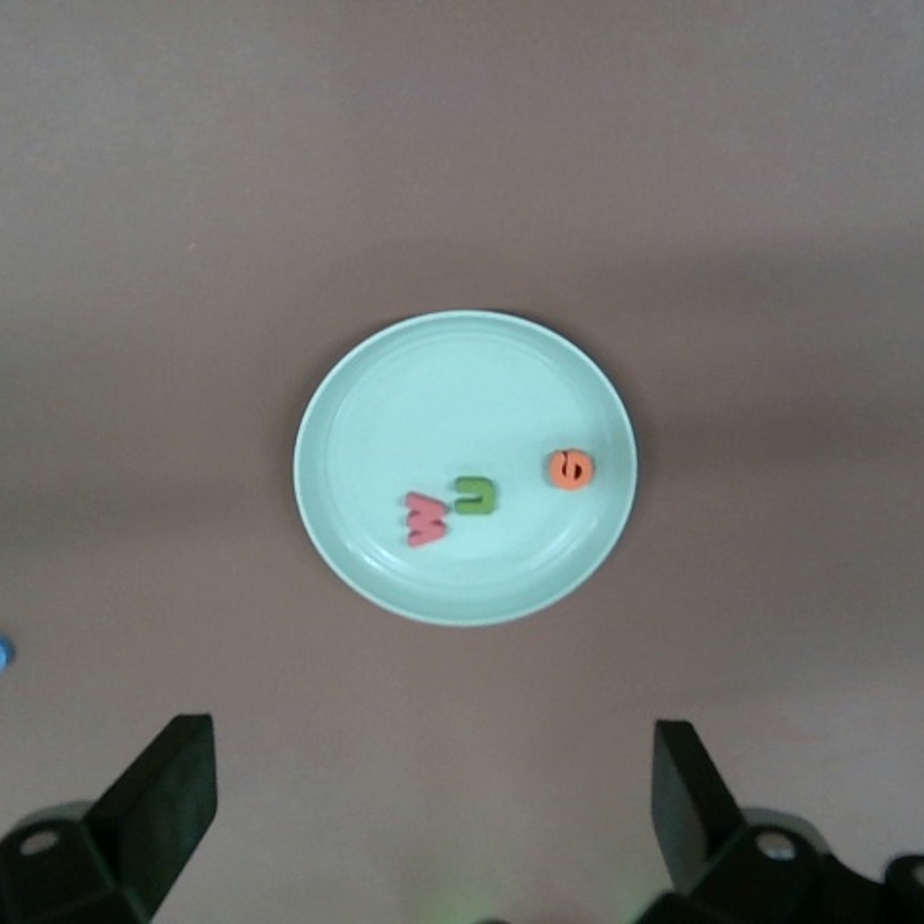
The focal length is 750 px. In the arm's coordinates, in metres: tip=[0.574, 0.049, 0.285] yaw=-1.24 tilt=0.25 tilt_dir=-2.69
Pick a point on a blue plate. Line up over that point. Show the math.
Blue plate: pixel (449, 395)
Where the gripper would land: (449, 392)
Error right in the image ~ 0.000 m
Error up in the image ~ -0.002 m
Image right, in the arm's axes = (cos(yaw), sin(yaw)) = (cos(-1.24), sin(-1.24)) = (0.325, -0.946)
Image up, in the arm's axes = (-sin(yaw), cos(yaw)) = (0.946, 0.325)
Move = error right * image right + error up * image up = 0.000 * (0.325, -0.946) + (-0.002) * (0.946, 0.325) = (-0.002, -0.001) m
Target = tip + move = (0.574, 0.049) + (-0.002, -0.001) = (0.572, 0.048) m
Distance to move = sqrt((-0.002)**2 + (-0.001)**2) = 0.002 m
Already lined up (within 0.02 m)? 0.002 < 0.02, so yes
